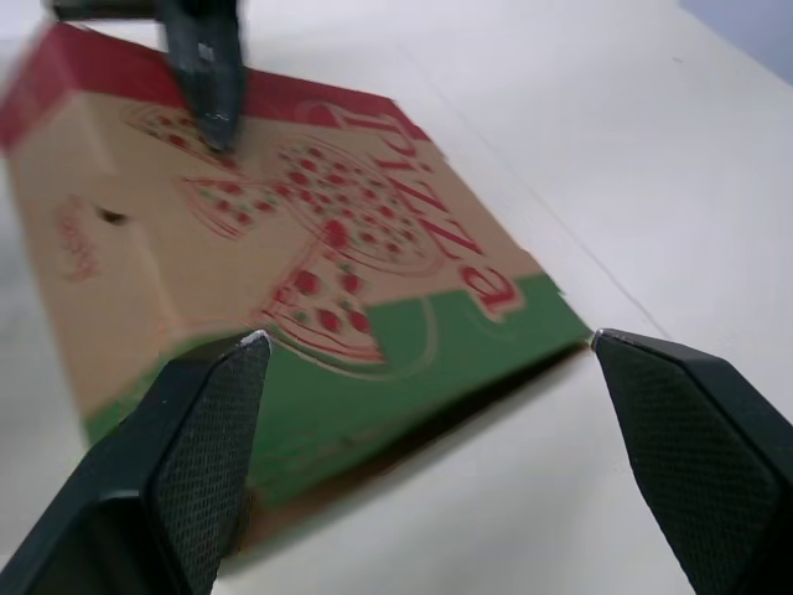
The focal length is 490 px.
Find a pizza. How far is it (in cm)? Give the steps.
Position in the image: (229, 205)
Edges: (188, 206), (277, 212)
Size in the image = √((277 - 188)² + (212 - 206)²) = 89 px
Actual size ≈ 3.5 cm
Depth = focal length × actual size / size in the image = 490 × 3.5 / 89 = 19.3 cm
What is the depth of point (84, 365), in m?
0.152
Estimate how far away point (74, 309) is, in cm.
16.0
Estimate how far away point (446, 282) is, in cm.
23.0
